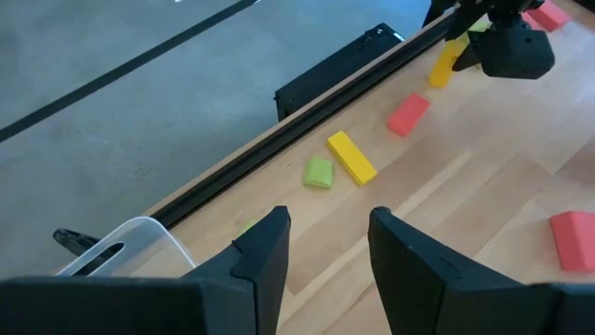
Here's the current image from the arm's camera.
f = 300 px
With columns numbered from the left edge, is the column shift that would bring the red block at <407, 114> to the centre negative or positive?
negative
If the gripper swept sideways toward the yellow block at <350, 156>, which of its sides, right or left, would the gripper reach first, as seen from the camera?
left
